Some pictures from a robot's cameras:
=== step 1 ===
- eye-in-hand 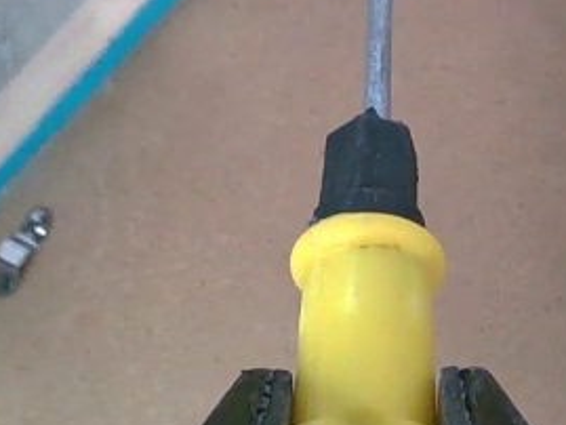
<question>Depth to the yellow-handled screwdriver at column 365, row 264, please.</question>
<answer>0.096 metres</answer>
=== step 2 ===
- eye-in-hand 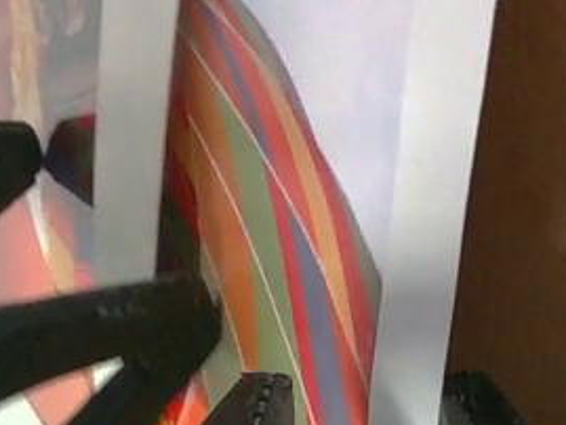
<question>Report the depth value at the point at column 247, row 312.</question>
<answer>0.145 metres</answer>
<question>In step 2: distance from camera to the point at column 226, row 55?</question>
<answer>0.142 metres</answer>
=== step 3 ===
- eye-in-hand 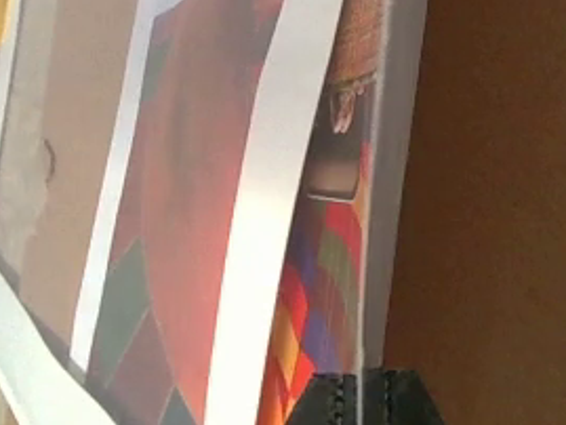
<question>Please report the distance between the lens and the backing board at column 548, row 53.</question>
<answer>0.170 metres</answer>
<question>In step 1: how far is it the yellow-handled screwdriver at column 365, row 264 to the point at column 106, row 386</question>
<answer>0.126 metres</answer>
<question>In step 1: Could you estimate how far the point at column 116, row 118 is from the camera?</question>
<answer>0.220 metres</answer>
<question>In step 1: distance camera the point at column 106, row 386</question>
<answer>0.206 metres</answer>
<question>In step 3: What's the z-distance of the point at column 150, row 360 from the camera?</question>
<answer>0.301 metres</answer>
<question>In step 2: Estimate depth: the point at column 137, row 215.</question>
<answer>0.170 metres</answer>
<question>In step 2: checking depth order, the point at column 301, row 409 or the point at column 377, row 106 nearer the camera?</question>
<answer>the point at column 377, row 106</answer>
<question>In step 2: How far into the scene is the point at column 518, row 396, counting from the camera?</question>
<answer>0.102 metres</answer>
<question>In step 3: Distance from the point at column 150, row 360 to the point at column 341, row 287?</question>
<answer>0.120 metres</answer>
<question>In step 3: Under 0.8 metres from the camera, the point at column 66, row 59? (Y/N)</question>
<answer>Y</answer>
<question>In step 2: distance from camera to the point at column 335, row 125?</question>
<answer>0.118 metres</answer>
